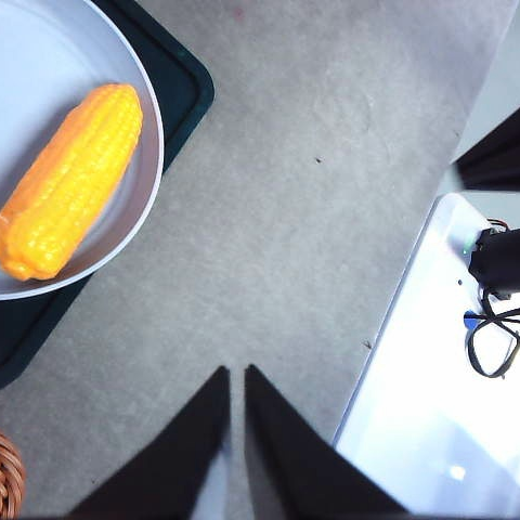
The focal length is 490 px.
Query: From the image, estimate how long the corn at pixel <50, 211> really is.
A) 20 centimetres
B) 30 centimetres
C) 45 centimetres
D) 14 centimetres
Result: D)
